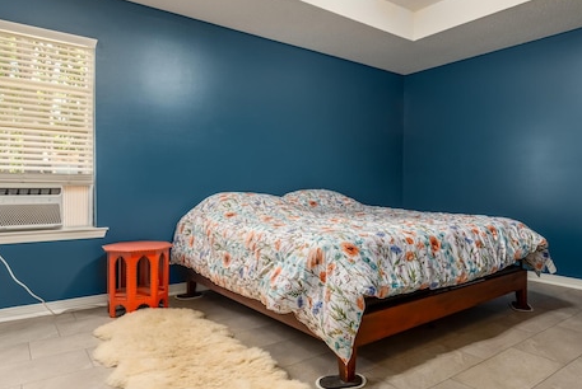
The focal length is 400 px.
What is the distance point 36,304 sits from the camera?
3018 mm

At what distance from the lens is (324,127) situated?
177 inches

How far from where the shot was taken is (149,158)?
11.3 feet

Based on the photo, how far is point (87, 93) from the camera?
10.4 ft

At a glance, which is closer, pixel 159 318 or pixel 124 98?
pixel 159 318

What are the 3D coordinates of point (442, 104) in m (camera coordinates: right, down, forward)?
(1.84, -1.09, 4.74)

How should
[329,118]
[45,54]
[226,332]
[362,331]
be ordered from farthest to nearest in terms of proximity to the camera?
[329,118], [45,54], [226,332], [362,331]

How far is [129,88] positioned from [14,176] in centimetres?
103

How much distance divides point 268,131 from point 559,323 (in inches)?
116

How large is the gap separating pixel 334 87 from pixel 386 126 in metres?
0.95

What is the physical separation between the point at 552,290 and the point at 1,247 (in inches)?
173

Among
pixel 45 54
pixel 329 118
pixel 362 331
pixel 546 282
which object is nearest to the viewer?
pixel 362 331

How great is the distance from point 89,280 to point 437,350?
257cm

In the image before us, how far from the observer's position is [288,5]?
3.27m

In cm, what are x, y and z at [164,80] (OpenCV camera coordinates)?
(-105, -96, 349)

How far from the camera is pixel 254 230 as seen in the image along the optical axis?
255 centimetres

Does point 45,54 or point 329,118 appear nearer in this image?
point 45,54

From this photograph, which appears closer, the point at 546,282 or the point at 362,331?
the point at 362,331

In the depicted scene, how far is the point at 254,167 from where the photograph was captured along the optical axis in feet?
13.1

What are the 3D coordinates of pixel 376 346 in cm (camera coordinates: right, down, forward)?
(50, 89, 233)

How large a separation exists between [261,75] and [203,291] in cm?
212

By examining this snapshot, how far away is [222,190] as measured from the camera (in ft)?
12.5

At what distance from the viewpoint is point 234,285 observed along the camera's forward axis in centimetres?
261
